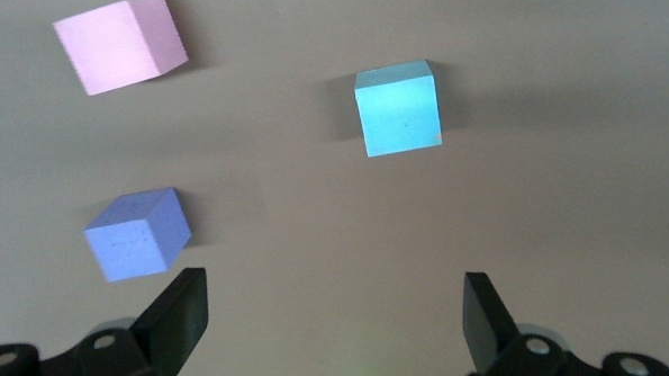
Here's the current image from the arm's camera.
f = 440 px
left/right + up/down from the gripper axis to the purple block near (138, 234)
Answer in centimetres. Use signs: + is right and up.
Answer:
(-19.3, -5.3)
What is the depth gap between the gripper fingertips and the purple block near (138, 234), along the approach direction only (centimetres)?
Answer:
22.3
